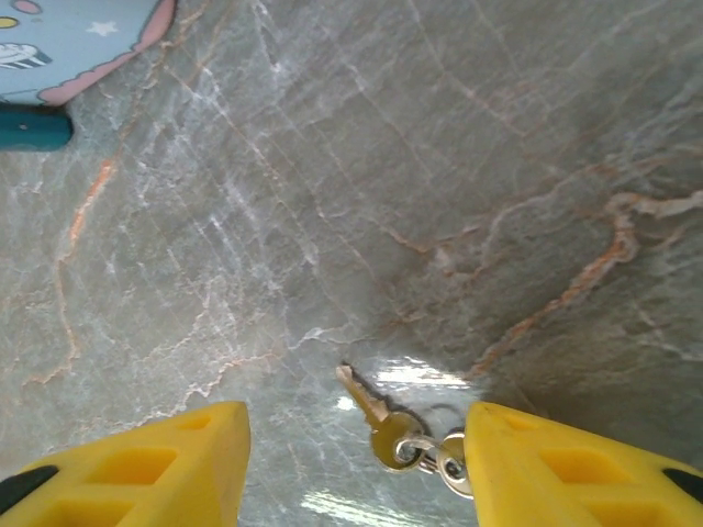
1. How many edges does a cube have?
Twelve.
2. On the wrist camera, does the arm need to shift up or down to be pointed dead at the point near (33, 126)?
up
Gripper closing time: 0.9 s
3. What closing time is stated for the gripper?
0.9 s
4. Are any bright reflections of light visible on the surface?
Yes, near the bottom of the photo.
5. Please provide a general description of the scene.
A grey-green stone-like surface with white and rust-coloured veins fills most of the view. A gold-coloured key attached to metal rings lies between two yellow gripper fingers at the bottom. A pastel item with a pink edge and a teal object are partly visible at the upper left.
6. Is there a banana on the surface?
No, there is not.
